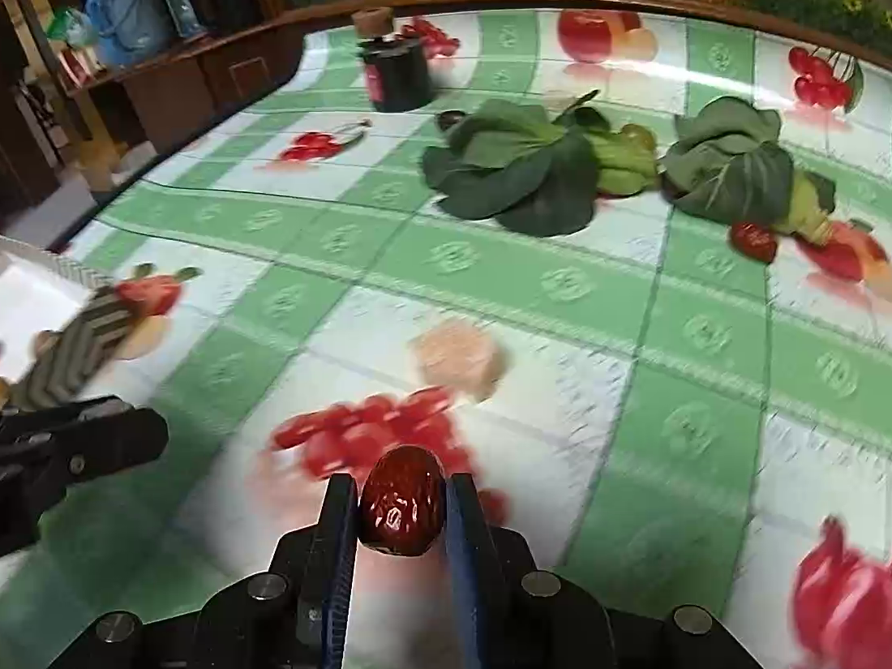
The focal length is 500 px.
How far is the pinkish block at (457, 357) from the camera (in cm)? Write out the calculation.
Actual size ≈ 2.8 cm
Endpoints: (446, 390), (471, 320)
Size in pixels = √((471 − 446)² + (390 − 320)²) = 74 px
Distance = focal length × actual size ÷ size in pixels = 500 × 2.8 ÷ 74 = 18.9 cm
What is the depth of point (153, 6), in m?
1.14
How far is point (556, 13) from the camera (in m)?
0.34
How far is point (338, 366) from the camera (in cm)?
21.4
